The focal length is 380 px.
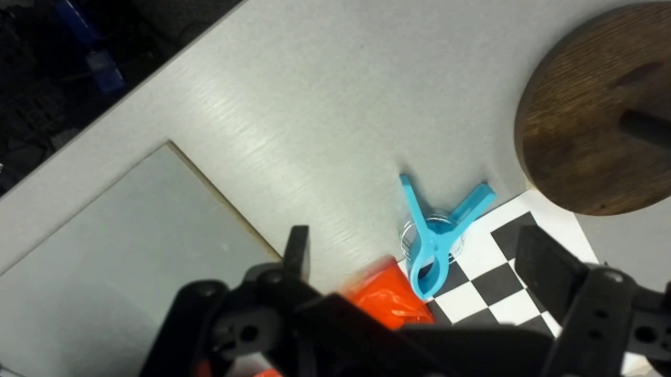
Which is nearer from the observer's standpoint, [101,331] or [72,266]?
[72,266]

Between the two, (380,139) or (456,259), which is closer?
(380,139)

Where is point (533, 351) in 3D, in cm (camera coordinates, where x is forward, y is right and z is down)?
(8.8, 4.5, 3.7)

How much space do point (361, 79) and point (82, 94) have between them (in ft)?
2.131

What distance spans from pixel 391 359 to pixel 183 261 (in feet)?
1.080

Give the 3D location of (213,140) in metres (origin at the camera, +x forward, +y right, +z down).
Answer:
(0.313, -0.100, -0.039)

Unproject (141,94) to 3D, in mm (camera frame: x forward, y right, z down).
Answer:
(293, -149, -72)

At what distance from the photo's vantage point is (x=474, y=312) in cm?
39.8

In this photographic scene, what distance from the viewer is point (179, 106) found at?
30.0 cm

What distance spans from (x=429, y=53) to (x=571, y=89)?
0.358 ft

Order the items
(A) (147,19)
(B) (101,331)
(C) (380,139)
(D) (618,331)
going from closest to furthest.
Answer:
1. (D) (618,331)
2. (C) (380,139)
3. (B) (101,331)
4. (A) (147,19)

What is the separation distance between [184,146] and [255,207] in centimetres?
7.8

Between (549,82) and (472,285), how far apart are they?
202 millimetres

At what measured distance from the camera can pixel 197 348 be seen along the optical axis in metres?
0.087

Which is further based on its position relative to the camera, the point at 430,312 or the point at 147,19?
the point at 147,19

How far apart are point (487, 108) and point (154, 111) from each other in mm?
262

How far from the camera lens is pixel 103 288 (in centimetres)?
37.4

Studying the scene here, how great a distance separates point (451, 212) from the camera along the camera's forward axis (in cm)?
34.8

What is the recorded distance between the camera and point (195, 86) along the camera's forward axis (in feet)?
0.961

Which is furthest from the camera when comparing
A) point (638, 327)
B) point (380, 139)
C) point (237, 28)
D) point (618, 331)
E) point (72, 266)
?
point (72, 266)

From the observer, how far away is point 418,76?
29.4cm

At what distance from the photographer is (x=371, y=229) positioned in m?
0.355

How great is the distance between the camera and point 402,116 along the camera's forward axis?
0.308m
